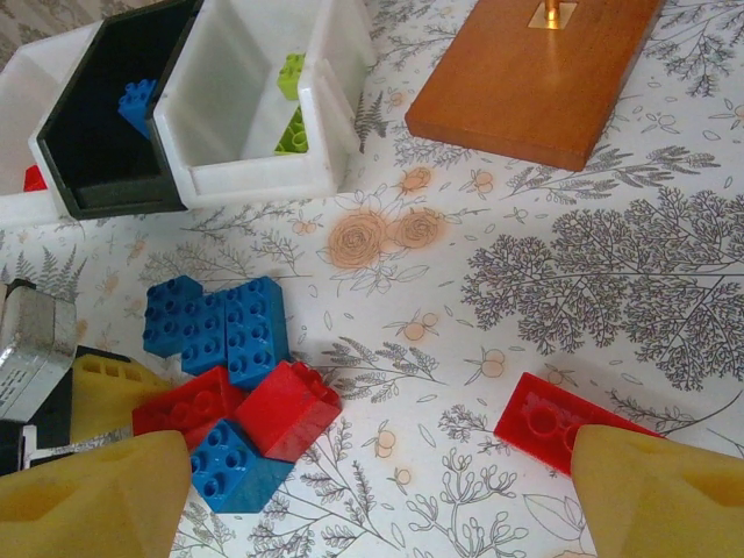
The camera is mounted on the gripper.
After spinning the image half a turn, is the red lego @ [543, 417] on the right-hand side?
no
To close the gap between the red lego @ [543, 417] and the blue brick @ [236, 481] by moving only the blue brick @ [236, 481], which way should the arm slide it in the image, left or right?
right
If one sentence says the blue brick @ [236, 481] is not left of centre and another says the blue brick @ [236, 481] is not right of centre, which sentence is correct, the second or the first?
the second
